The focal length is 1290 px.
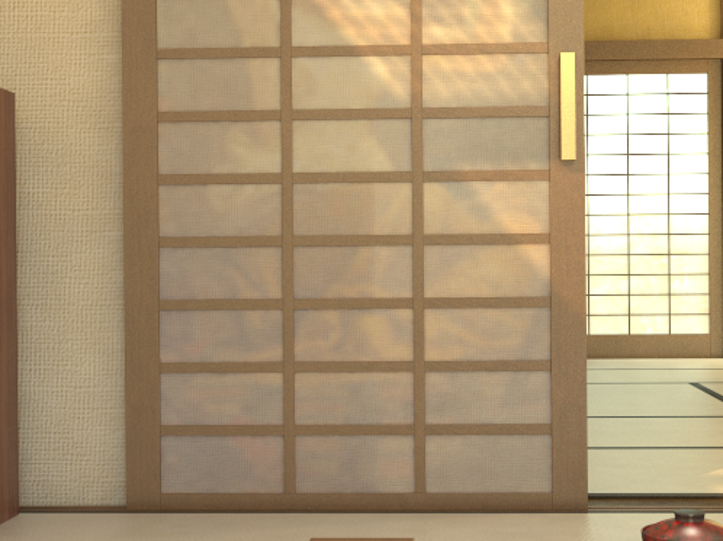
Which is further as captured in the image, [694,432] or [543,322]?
[694,432]

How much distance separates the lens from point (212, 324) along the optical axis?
3714mm

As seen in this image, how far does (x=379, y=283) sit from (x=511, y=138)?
0.56m

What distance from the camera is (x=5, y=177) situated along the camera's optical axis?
3589 millimetres

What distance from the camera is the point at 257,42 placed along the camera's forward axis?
3.70 meters

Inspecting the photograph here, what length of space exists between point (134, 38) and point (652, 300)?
6531 mm

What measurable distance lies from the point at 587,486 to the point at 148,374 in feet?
4.23

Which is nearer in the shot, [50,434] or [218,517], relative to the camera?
[218,517]

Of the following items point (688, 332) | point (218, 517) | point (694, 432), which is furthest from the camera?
point (688, 332)

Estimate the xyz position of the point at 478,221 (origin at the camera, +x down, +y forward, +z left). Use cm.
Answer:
(-14, 365, -33)

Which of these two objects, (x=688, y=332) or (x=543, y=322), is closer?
(x=543, y=322)

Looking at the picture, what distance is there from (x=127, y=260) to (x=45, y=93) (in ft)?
1.89

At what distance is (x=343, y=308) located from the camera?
368 centimetres

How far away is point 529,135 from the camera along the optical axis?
3637 mm

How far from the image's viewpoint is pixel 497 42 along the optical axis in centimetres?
364

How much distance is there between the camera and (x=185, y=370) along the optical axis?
3.72 m

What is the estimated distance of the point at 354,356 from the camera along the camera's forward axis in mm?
3681

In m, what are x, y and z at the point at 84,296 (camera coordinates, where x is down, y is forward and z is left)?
(0.08, 3.85, 0.82)

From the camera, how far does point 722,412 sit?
5.93m

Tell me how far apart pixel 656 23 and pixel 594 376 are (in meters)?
3.04

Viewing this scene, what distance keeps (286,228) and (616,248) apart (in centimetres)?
625

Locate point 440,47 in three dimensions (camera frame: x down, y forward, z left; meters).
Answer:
(-0.64, 3.65, -0.23)

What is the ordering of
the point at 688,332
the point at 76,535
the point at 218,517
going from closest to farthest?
the point at 76,535 → the point at 218,517 → the point at 688,332
